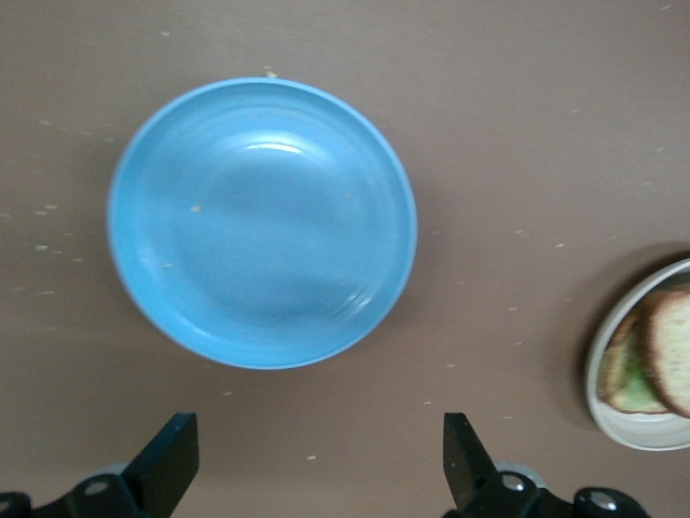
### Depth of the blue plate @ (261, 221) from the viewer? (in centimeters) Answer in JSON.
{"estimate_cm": 29.2}

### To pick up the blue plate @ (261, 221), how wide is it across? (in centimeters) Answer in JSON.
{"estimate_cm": 19.9}

